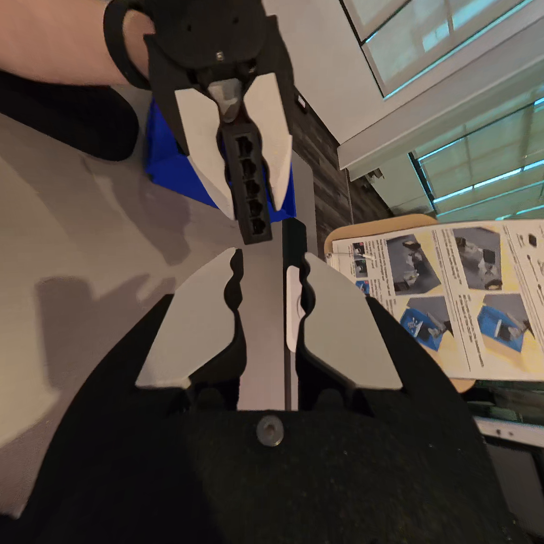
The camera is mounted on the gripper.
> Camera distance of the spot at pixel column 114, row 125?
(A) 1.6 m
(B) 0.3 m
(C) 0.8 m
B
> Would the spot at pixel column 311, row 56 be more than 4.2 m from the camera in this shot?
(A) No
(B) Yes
A
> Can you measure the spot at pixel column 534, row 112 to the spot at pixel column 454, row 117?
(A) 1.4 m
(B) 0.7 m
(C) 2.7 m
A
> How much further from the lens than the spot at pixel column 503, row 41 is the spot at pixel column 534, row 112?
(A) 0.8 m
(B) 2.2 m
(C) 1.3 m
A
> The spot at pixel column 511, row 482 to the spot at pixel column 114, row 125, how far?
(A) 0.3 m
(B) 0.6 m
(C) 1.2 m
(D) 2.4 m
C
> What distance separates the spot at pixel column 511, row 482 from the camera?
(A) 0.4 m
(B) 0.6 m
B
